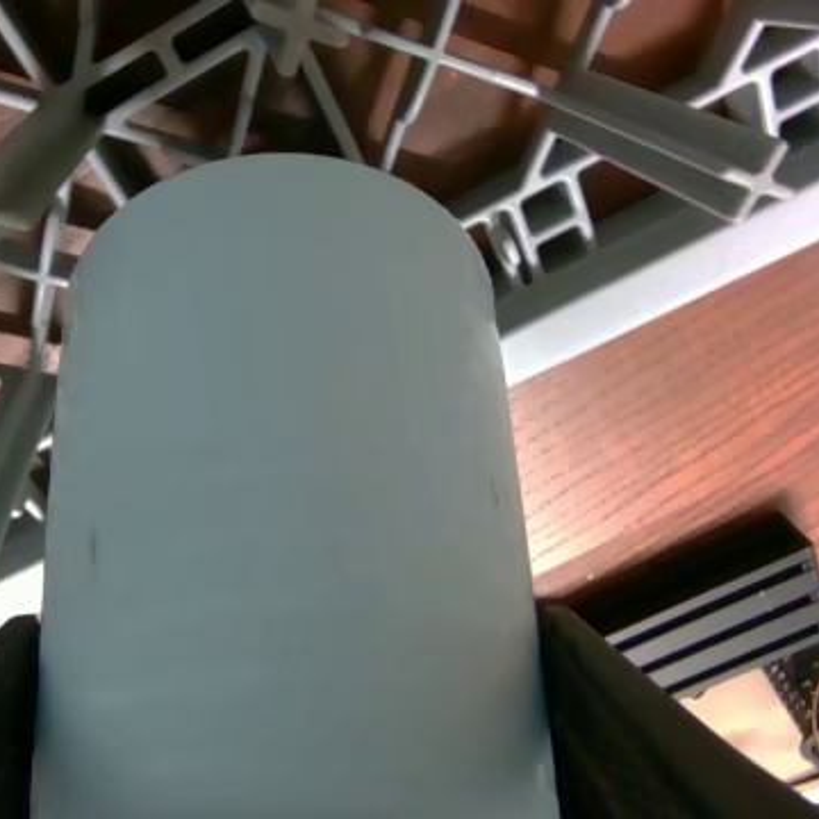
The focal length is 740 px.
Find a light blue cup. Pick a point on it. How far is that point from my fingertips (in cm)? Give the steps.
Where the fingertips would meet: pixel (305, 677), depth ≈ 9.5 cm
Light blue cup: pixel (278, 390), depth ≈ 8.1 cm
Forward = object depth - fingertip depth = 8.1 - 9.5 = -1.4 cm
Right of the fingertips ≈ -0.3 cm
Down from the fingertips ≈ -3.7 cm
Straight-line distance = sqrt(forward^2 + right^2 + down^2) = sqrt((-1.4)^2 + (-0.3)^2 + (-3.7)^2) = 4.0 cm
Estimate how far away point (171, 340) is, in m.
0.087
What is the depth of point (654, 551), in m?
0.290
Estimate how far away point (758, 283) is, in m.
0.232
